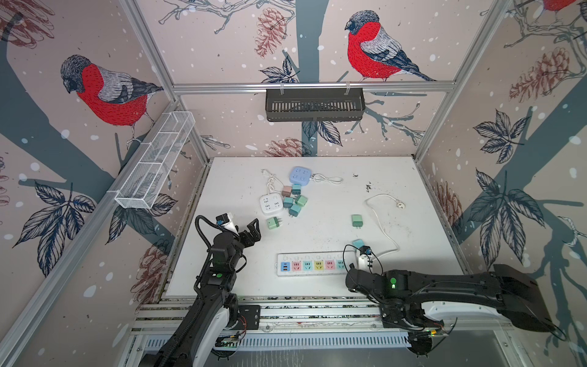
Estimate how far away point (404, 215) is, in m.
1.004
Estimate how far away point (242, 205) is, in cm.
105.4
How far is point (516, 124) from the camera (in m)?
0.660
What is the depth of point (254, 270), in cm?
85.2
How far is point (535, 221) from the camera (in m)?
0.622
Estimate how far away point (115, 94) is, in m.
0.697
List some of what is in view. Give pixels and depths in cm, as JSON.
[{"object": "white wire mesh shelf", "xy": [141, 187], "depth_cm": 71.9}, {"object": "pink plug adapter", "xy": [287, 189], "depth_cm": 107.9}]
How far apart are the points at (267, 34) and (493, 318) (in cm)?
106.2
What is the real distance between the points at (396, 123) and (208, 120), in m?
0.936
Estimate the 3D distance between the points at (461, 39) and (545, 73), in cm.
34.6
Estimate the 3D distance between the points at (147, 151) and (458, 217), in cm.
124.8
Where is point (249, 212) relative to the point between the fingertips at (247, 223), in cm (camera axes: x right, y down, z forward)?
-2.8, -1.7, 16.8
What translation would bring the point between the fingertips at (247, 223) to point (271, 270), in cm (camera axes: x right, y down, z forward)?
9.4, 17.9, -0.7
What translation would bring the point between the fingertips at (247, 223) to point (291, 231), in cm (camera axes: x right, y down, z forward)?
16.7, 6.0, 11.0
